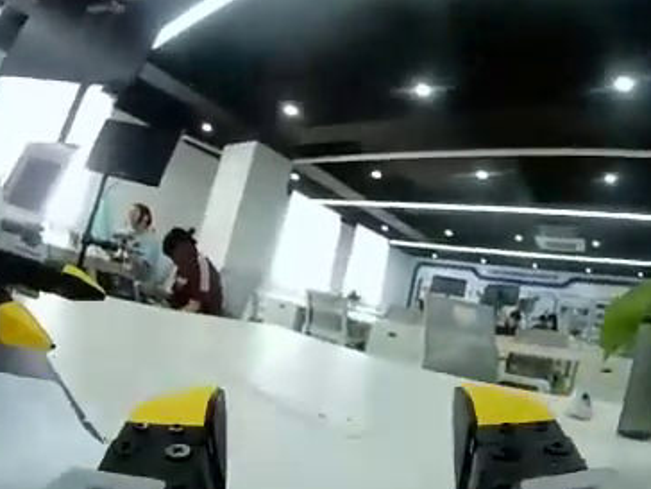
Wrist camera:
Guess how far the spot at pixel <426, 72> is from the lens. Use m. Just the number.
2.91

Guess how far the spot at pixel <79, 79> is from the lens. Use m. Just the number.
0.79

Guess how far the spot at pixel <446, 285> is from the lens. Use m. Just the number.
5.60

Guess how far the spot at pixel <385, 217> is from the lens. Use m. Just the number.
5.84

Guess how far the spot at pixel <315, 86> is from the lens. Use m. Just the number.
3.43

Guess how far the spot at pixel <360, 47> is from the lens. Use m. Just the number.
2.80

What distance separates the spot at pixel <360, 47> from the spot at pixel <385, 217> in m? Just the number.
3.33

